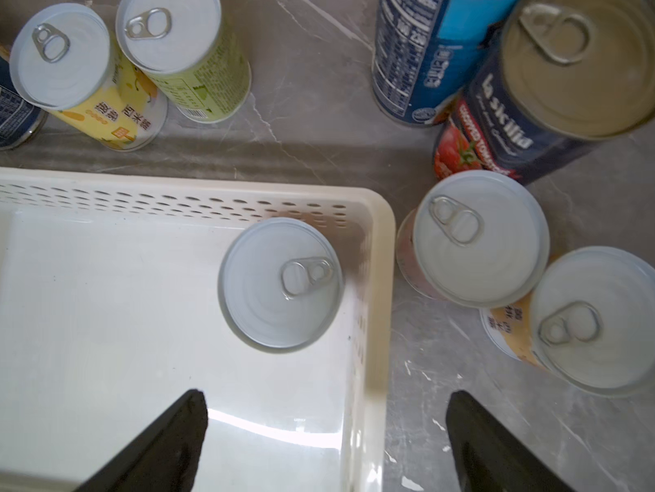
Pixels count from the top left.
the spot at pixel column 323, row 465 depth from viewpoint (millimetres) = 209
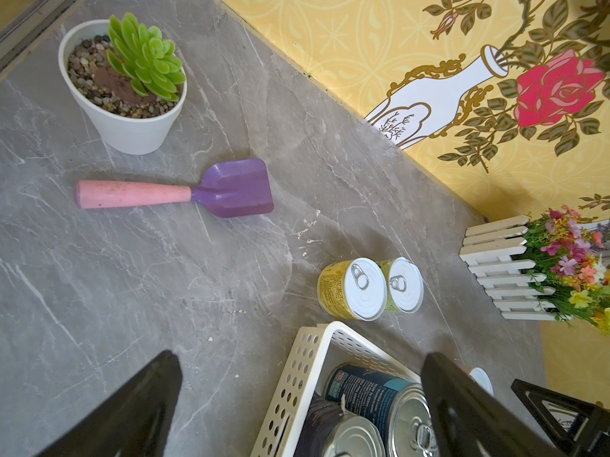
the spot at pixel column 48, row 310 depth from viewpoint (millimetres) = 220
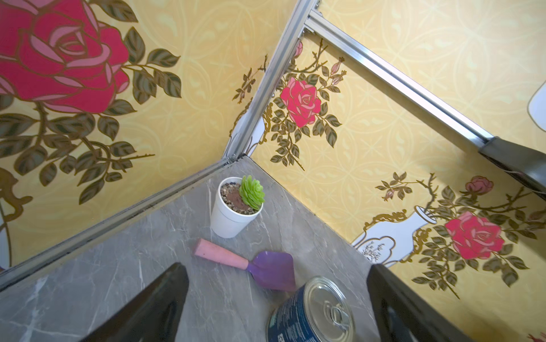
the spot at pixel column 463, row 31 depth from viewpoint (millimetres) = 378
